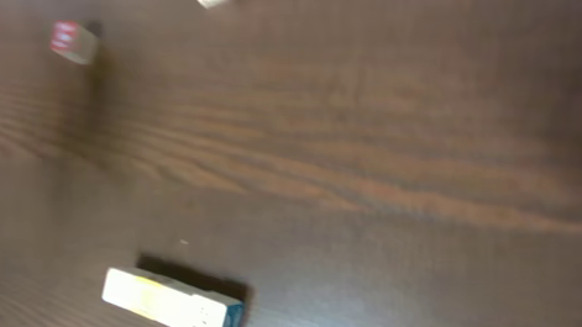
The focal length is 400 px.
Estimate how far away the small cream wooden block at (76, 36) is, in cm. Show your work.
Real size ~ 3.6 cm
Endpoints: (66, 56), (82, 25)
Size in pixels = sqrt((82 - 66)**2 + (56 - 25)**2) = 35 px
Distance = focal length * real size / size in pixels = 400 * 3.6 / 35 = 41.1 cm
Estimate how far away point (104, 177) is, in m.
0.41
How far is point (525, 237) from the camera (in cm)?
25.6
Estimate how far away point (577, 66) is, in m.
0.26
